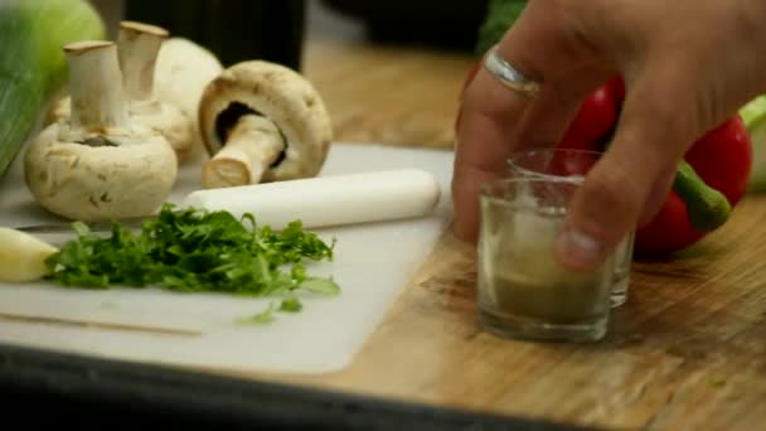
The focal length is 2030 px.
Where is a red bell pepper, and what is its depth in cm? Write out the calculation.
Location: (694, 175)
Edge pixels: (478, 64), (732, 206)
Size in pixels = √((732 - 478)² + (206 - 64)²) = 291 px
Physical size ≈ 12.2 cm
Distance from the camera = focal length · physical size / size in pixels = 2030 · 12.2 / 291 = 85.1 cm
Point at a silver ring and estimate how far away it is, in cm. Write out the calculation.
Location: (509, 74)
Edge pixels: (485, 57), (534, 93)
Size in pixels = √((534 - 485)² + (93 - 57)²) = 61 px
Physical size ≈ 2.3 cm
Distance from the camera = focal length · physical size / size in pixels = 2030 · 2.3 / 61 = 76.5 cm
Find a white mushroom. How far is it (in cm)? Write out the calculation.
Location: (98, 148)
Edge pixels: (86, 40), (108, 219)
Size in pixels = √((108 - 86)² + (219 - 40)²) = 180 px
Physical size ≈ 7.4 cm
Distance from the camera = focal length · physical size / size in pixels = 2030 · 7.4 / 180 = 83.5 cm
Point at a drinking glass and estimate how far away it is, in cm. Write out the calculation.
Location: (534, 265)
Edge pixels: (504, 177), (562, 340)
Size in pixels = √((562 - 504)² + (340 - 177)²) = 173 px
Physical size ≈ 6.1 cm
Distance from the camera = focal length · physical size / size in pixels = 2030 · 6.1 / 173 = 71.6 cm
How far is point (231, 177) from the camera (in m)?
0.870
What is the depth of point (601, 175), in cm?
68.0
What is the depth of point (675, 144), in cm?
68.7
